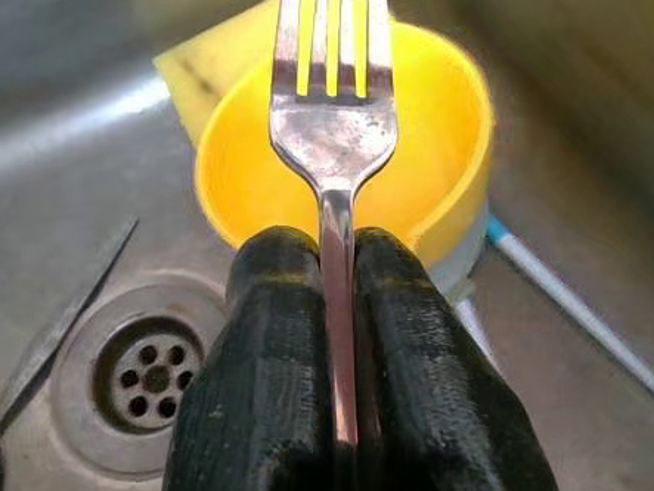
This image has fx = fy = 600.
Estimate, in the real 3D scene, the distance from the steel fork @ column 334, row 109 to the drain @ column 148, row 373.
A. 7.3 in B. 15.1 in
A.
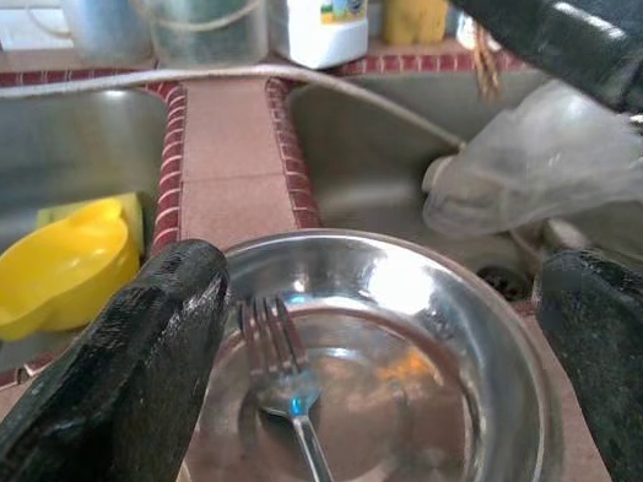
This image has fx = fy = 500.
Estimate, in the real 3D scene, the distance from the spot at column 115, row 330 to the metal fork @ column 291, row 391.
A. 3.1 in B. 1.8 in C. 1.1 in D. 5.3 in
D.
